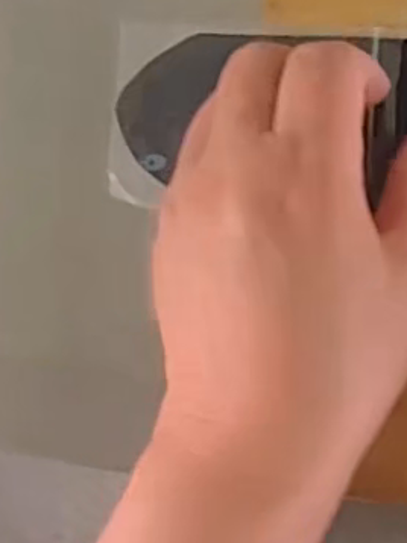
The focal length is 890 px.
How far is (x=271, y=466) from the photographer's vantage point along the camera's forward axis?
23.7 cm

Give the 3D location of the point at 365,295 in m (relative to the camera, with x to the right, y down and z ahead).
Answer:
(0.044, 0.006, 0.239)

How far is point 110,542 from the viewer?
25.5 centimetres

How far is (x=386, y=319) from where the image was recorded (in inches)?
9.57

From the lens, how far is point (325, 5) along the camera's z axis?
0.300 meters

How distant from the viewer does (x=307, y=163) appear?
23.7 cm

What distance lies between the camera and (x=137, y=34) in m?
0.323

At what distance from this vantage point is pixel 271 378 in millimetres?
236

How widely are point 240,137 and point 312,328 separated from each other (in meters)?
0.057

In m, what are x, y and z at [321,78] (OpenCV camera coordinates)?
(0.033, -0.055, 0.246)

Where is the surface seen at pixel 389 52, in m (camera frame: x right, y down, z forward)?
(0.064, -0.075, 0.296)

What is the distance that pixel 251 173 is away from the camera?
24.1cm

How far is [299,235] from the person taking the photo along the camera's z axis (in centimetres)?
23.4
